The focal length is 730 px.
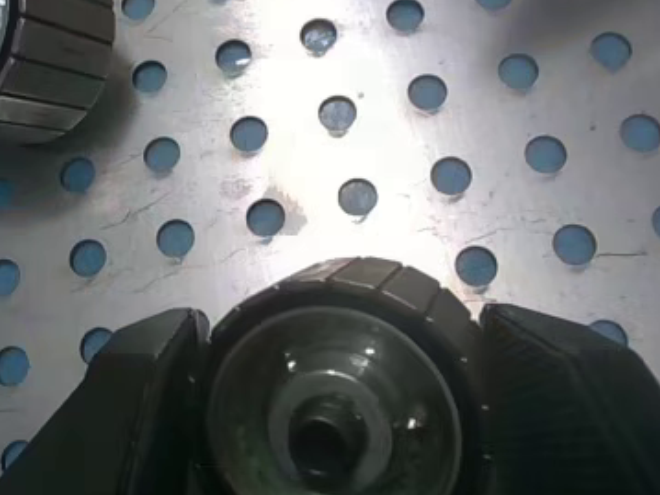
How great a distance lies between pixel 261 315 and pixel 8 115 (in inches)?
2.00

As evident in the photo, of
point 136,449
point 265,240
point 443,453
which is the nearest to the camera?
point 136,449

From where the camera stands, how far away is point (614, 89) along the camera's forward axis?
0.117 metres

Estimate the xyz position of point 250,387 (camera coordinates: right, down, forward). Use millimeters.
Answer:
(-11, 19, 96)

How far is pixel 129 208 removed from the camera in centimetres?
11.6

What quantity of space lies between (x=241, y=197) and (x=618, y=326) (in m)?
0.059

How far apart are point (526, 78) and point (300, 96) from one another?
0.036m

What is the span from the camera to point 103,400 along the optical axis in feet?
0.256

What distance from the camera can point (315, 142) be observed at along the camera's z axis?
0.385ft

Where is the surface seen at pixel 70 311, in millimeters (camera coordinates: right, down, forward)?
(-41, 10, 112)

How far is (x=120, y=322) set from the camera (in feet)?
0.362

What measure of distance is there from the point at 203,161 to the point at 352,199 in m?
0.025

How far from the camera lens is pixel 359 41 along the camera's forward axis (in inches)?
4.80

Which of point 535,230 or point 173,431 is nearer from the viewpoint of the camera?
point 173,431

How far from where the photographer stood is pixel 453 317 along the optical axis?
10.1cm

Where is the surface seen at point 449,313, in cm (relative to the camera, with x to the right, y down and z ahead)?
(1.6, 0.9, 10.1)

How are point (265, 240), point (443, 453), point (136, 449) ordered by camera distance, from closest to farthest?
point (136, 449), point (443, 453), point (265, 240)

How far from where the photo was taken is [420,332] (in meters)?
0.093

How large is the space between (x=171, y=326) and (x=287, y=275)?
2.0cm

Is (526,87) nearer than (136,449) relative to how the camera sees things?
No

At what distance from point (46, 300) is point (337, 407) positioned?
2.07 inches

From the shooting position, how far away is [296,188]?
11.5cm

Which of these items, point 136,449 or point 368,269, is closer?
point 136,449
